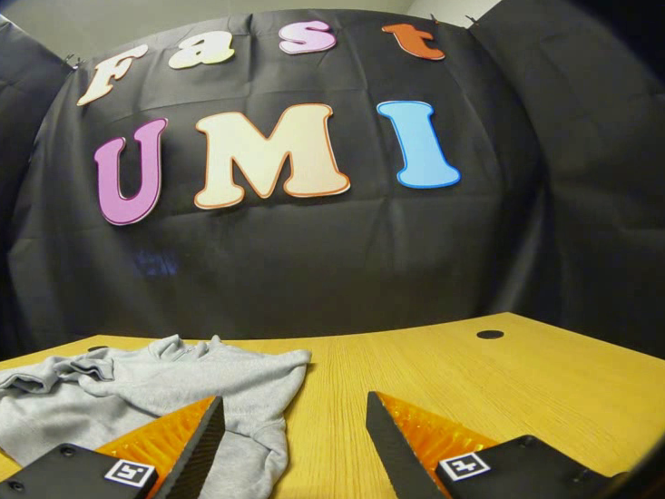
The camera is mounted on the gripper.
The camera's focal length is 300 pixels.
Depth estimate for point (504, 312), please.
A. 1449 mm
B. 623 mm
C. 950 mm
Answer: B
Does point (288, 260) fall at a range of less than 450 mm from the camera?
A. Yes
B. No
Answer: B
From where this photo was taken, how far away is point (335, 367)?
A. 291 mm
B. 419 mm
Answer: B
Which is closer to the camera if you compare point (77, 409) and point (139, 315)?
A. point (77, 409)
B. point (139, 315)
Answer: A
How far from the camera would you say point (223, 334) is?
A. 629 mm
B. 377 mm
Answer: A
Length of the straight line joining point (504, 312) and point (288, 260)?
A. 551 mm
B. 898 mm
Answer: A
